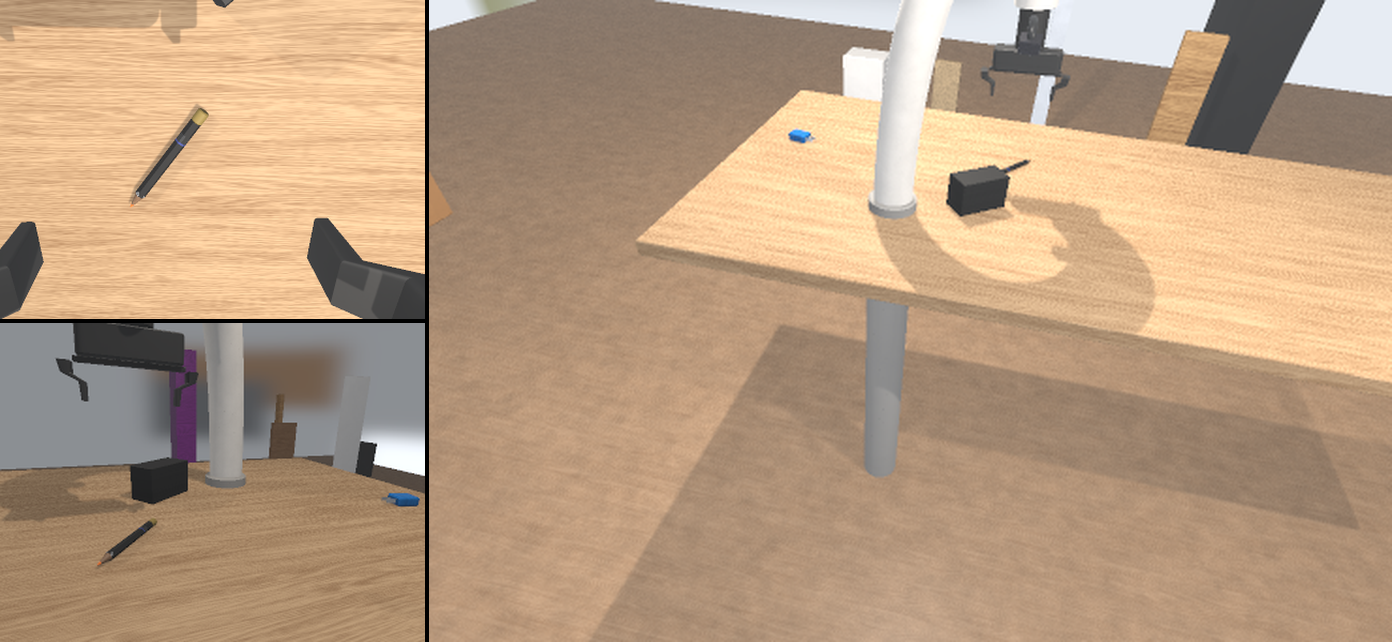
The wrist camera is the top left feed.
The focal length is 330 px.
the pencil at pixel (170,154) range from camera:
28.1 cm.
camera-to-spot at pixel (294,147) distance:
29.8 cm.
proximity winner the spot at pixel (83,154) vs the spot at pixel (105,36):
The spot at pixel (105,36).
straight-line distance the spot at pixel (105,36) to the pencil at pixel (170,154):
11.0 cm.
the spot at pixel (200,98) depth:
27.0 cm.
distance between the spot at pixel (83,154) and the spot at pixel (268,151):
16.6 cm.
